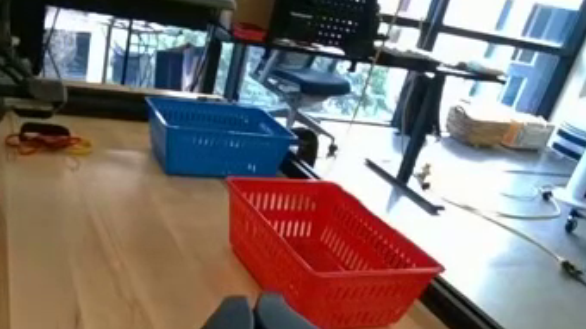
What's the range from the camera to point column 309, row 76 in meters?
3.57 m
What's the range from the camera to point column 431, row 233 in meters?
2.94 m
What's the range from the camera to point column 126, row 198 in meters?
0.51 m
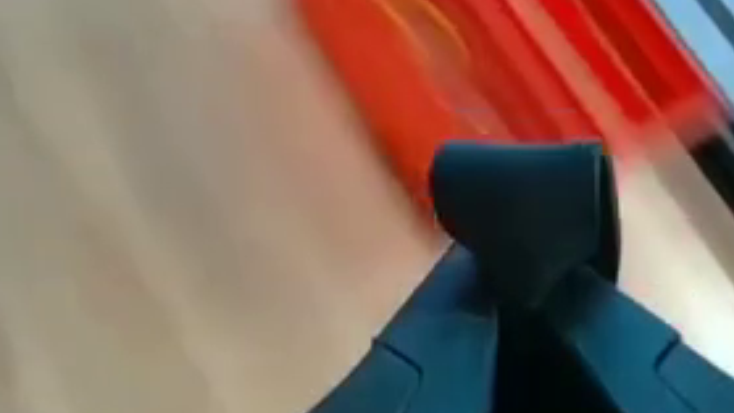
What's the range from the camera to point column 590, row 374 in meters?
0.07 m
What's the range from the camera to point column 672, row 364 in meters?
0.07 m
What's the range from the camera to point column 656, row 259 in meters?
0.34 m
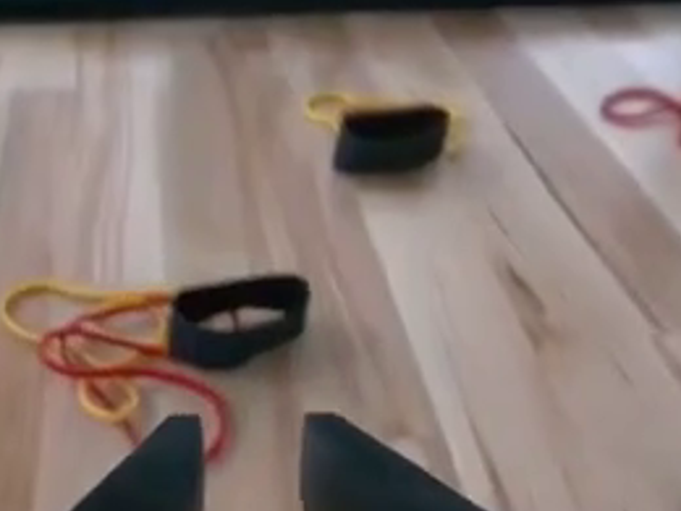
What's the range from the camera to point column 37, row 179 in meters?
0.38 m
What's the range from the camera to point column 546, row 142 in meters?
0.45 m
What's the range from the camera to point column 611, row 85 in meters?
0.50 m
